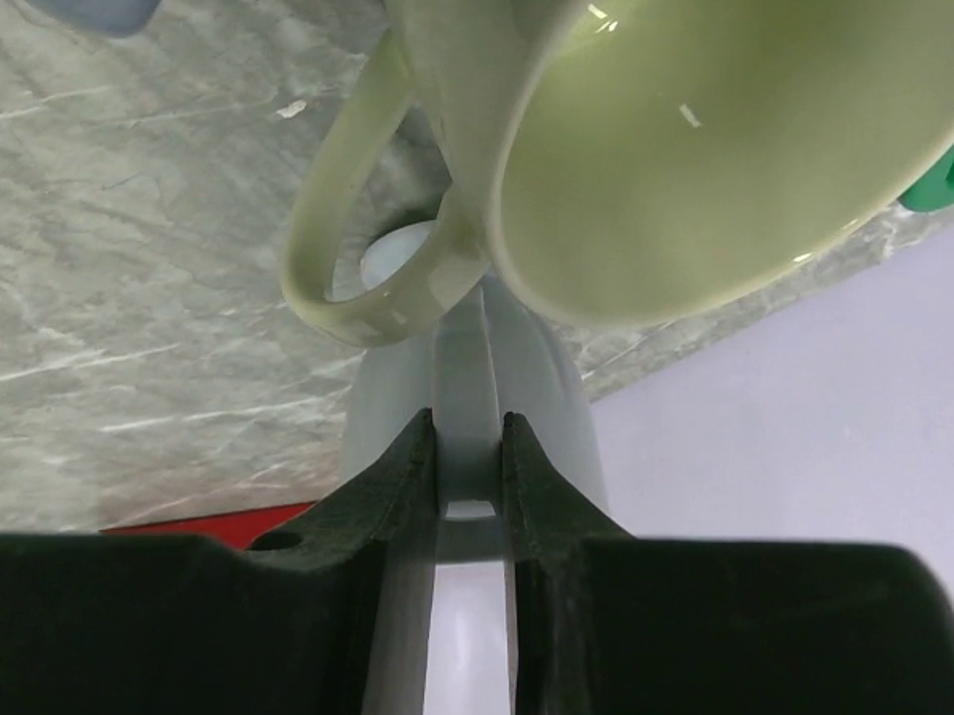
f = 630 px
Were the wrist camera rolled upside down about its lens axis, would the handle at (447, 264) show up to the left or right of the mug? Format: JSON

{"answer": "right"}

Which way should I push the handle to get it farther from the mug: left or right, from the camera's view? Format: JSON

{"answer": "left"}

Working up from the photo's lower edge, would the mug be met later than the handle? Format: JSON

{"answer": "yes"}

